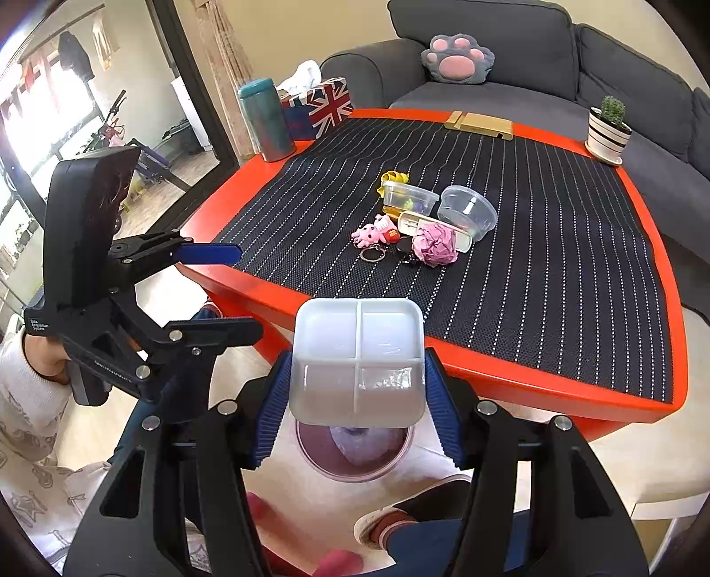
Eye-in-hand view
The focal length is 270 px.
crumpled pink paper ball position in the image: (434, 244)
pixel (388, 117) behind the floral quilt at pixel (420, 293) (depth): not in the image
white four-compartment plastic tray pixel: (357, 354)
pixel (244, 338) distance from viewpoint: 14 centimetres
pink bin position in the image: (356, 456)
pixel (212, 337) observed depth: 12 centimetres
